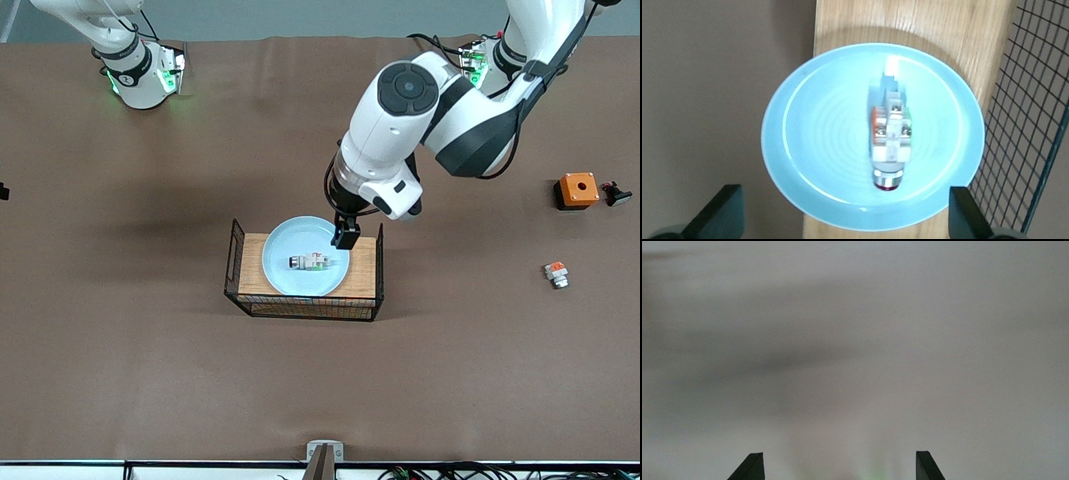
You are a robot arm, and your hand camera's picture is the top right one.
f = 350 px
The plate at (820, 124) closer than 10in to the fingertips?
yes
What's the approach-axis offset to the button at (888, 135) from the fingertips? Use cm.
approximately 10.2cm
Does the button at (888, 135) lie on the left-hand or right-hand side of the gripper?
right
